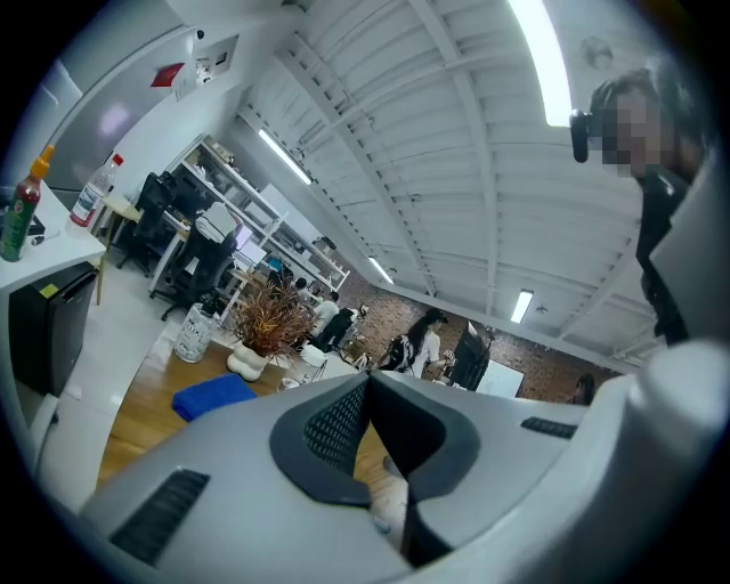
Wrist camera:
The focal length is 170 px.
**Question:** What distance is the surface at x=435, y=290 from the camera at in m? Answer in a sentence.
**Answer:** It's 4.22m away.

**Question:** What's the depth to the surface at x=265, y=333 in m? Answer in a sentence.
**Answer:** I'd estimate 0.34m.

**Question:** What's the distance between the surface at x=265, y=333 and the surface at x=453, y=294 in m? Answer in a sentence.
**Answer:** It's about 4.31m.

**Question:** Distance, the surface at x=269, y=278 to the surface at x=435, y=290 in m? Tell me briefly.
**Answer:** About 3.70m, straight-line.

**Question:** Judging from the image, how far is the surface at x=303, y=172 from the surface at x=345, y=257 in m? Tell me briefly.
**Answer:** roughly 2.41m

**Question:** I'd like the distance from the camera to the surface at x=345, y=257. (in m) Answer in a sentence.
**Answer:** The depth is 4.44m.

**Question:** Determine whether the surface at x=420, y=313 or the surface at x=269, y=278 is closer to the camera. Answer in a sentence.
**Answer:** I'd say the surface at x=269, y=278.

**Question:** Camera-to-surface at x=453, y=294 range in m? Tell me briefly.
**Answer:** Close to 3.95m.

